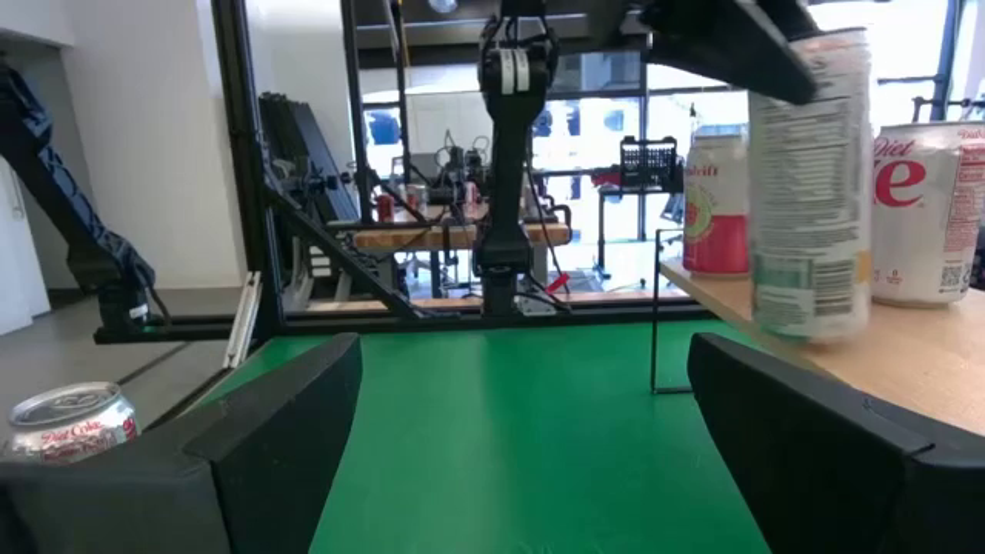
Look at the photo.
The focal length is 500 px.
In this picture, the pink-labelled can @ <716, 174> is positioned, with respect to the red-and-white can @ <928, 197>, to the left.
the depth move for the pink-labelled can @ <716, 174> to reach the tall white can @ <808, 139>, relative to the camera, is closer
To get to the spot where the tall white can @ <808, 139> is, the red-and-white can @ <928, 197> should go, by the camera's axes, 136 mm to the left, 13 mm up and 90 mm back.
